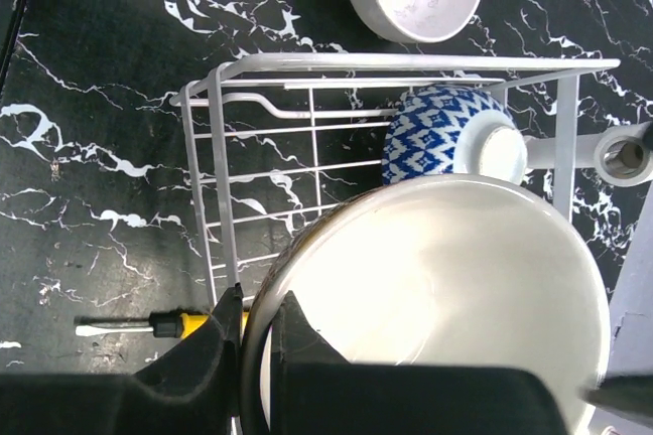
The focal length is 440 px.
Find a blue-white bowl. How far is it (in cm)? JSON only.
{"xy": [453, 135], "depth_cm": 28.4}
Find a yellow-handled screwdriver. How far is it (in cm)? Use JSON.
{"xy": [168, 324], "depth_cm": 30.6}
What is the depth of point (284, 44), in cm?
31.5
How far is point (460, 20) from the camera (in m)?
0.319
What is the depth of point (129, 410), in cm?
3.5
